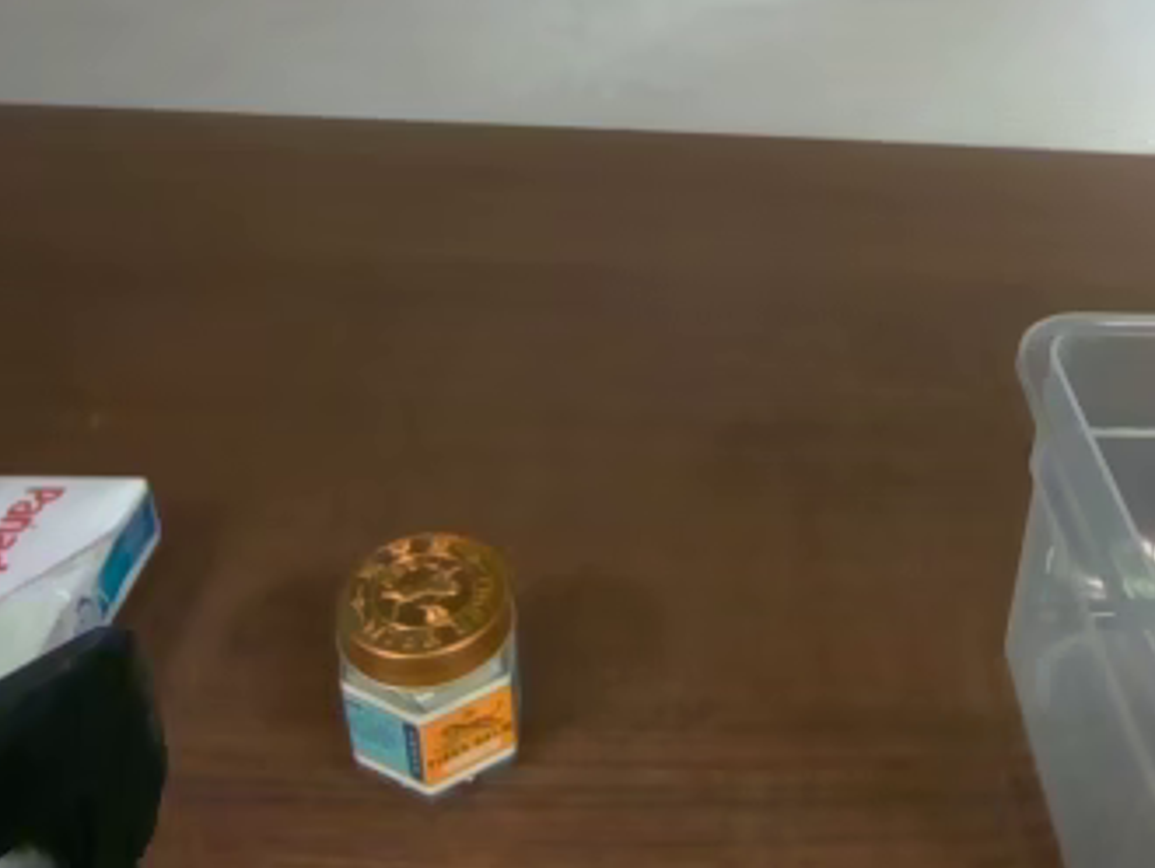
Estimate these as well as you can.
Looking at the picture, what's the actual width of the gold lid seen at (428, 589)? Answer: Around 3.9cm across.
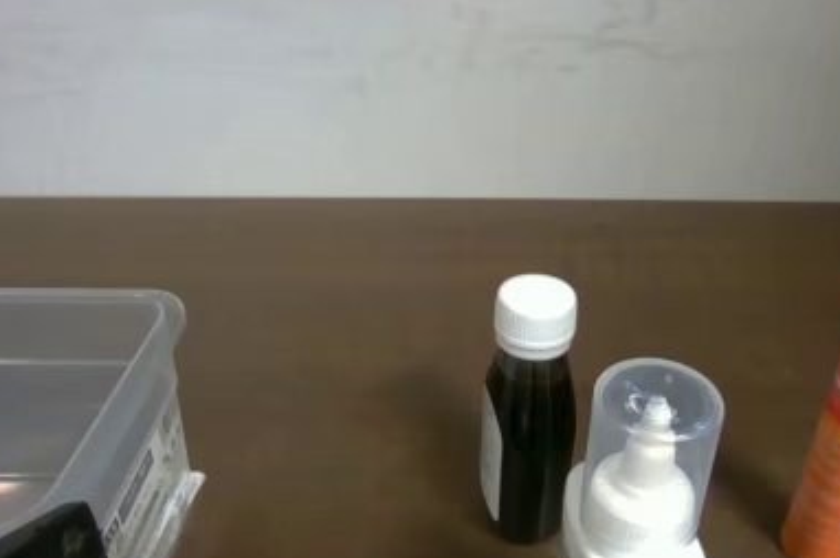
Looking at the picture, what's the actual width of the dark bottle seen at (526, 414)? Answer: Around 3.6cm across.
